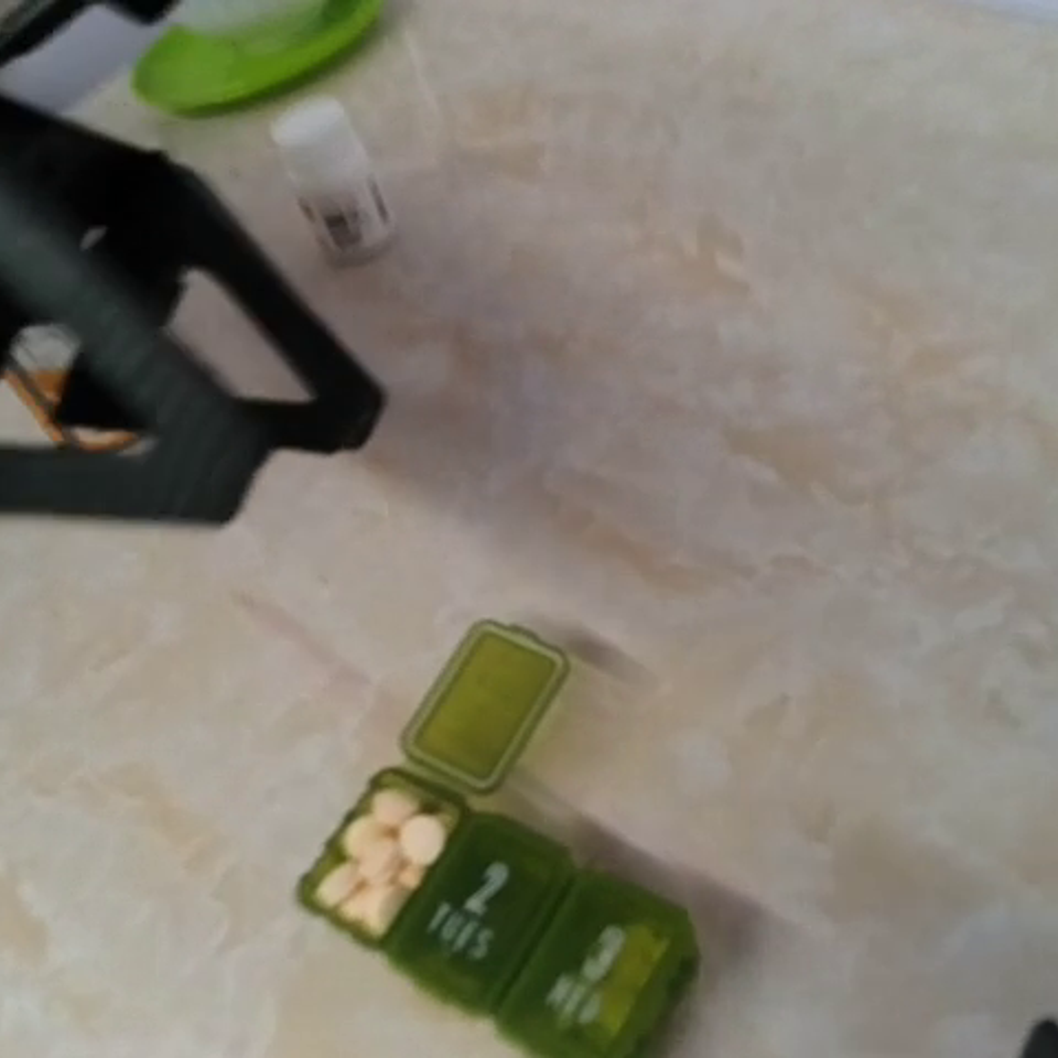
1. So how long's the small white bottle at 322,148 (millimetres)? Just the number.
67
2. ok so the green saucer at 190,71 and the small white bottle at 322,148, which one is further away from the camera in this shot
green saucer
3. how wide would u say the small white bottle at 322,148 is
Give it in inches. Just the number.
1.2
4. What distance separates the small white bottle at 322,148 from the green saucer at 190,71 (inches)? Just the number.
9.9
